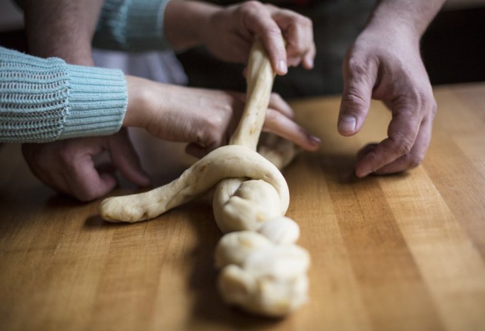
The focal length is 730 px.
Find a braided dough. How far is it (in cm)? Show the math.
Pixel: (241, 208)
Opposite edges: (255, 42), (260, 313)
Apparent size = √((260 − 255)² + (313 − 42)²) = 271 px
Physical size ≈ 25.0 cm
Depth = focal length × physical size ÷ apparent size = 730 × 25.0 ÷ 271 = 67.3 cm
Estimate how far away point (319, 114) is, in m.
0.976
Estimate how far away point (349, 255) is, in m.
0.657
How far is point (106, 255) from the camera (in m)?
0.695
